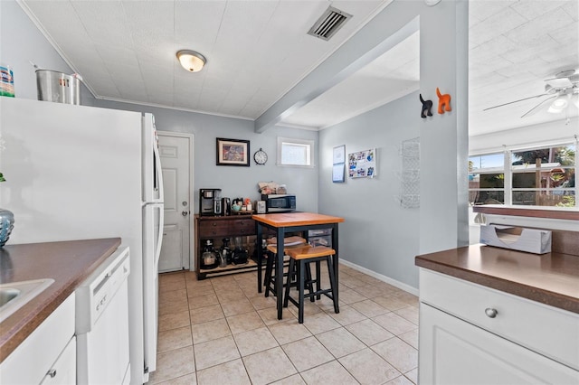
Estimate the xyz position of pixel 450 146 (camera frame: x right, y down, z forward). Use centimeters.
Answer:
(81, -23, 121)

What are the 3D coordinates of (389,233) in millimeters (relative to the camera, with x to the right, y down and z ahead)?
(1329, 547, 3193)

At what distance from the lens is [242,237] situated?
4066 mm

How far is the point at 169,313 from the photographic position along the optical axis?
2.42 metres

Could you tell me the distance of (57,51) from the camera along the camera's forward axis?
2096 millimetres

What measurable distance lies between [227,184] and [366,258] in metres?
2.48

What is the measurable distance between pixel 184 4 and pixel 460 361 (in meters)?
2.41

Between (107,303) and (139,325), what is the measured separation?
561 mm

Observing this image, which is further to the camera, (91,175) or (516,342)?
(91,175)

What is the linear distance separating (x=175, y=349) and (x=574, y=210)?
2555 millimetres

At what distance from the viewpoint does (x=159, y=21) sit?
5.77ft

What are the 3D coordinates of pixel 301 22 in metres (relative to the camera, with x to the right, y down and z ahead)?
(0.09, -1.25, 1.76)

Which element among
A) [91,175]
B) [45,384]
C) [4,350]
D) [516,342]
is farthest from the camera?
[91,175]

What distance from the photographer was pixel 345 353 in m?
1.83

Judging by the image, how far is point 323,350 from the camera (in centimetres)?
187

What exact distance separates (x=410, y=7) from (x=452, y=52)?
0.46 metres

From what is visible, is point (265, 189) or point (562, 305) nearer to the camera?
point (562, 305)

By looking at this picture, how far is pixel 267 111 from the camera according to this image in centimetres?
364

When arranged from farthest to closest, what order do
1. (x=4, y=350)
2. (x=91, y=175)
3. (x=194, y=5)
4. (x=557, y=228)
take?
(x=194, y=5)
(x=91, y=175)
(x=557, y=228)
(x=4, y=350)

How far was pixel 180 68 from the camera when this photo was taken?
2461 mm

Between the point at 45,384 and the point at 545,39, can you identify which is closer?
the point at 45,384

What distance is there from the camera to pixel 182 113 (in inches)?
146

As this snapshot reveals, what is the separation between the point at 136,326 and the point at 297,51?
7.79ft
